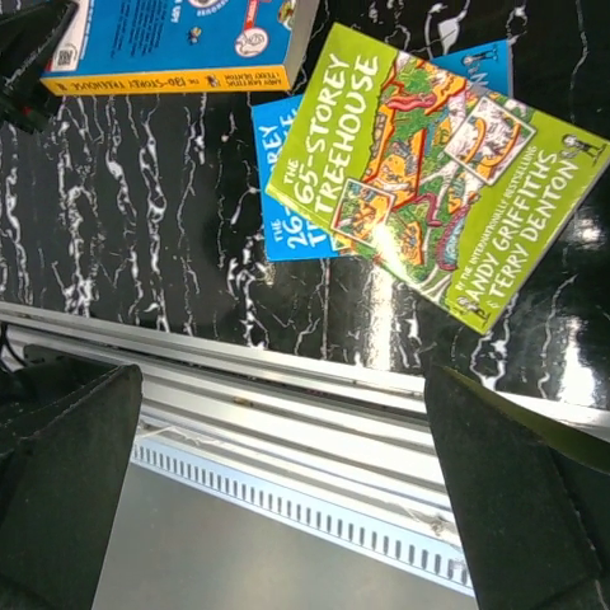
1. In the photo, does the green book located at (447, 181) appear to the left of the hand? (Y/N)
N
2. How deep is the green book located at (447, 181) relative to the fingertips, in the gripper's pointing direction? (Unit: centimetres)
18.6 cm
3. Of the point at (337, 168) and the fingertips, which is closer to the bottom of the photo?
the fingertips
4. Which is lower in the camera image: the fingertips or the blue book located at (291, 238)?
the fingertips
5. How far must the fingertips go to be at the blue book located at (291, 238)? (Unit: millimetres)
275 mm
